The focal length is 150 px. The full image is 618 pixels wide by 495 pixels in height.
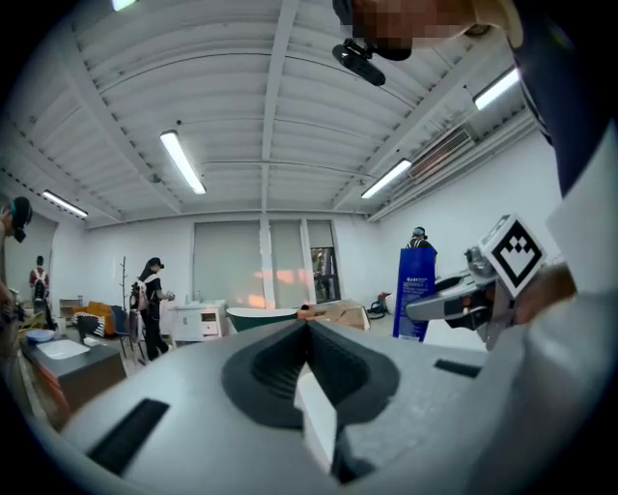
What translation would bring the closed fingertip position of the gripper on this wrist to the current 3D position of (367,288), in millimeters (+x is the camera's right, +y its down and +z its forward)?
(1596, 1067, 3527)

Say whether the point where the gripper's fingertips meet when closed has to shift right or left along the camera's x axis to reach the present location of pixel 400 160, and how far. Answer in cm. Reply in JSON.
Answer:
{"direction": "right", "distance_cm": 143.2}

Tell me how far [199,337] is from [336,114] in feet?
12.788

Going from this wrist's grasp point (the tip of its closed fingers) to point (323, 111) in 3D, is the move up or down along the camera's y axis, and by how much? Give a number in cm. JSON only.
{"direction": "up", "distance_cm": 160.5}

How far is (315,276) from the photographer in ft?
11.671

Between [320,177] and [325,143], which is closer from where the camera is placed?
[325,143]

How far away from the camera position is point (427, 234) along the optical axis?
8.948 ft

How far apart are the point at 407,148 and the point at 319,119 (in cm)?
158.5

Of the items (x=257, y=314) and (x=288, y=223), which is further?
(x=288, y=223)

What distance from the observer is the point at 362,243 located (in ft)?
12.946

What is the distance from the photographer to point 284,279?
322.3 cm

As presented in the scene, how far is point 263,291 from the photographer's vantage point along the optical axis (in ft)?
9.898

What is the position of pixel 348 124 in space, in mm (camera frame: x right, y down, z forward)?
(523, -1560, 1503)

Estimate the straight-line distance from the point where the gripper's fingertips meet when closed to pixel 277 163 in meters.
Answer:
2.120

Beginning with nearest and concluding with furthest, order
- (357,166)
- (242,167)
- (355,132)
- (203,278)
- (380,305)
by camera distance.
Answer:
(355,132)
(242,167)
(357,166)
(203,278)
(380,305)

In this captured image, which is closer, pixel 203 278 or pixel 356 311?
pixel 356 311

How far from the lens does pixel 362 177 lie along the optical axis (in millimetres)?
2458

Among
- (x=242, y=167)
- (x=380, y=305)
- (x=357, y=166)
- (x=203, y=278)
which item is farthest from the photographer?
(x=380, y=305)

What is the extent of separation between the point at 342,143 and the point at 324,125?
1.410 feet

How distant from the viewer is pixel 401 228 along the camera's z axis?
3421mm

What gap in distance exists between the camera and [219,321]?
2.164 m

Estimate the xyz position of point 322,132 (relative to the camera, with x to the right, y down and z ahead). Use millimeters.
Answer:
(196, -1489, 1625)

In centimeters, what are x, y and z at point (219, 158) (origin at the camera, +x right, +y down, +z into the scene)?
(-125.6, -127.5, 172.9)

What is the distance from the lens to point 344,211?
145.75 inches

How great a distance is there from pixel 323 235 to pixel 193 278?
3.239 meters

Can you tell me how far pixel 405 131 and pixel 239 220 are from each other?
3470 millimetres

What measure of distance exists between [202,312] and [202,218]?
204.3cm
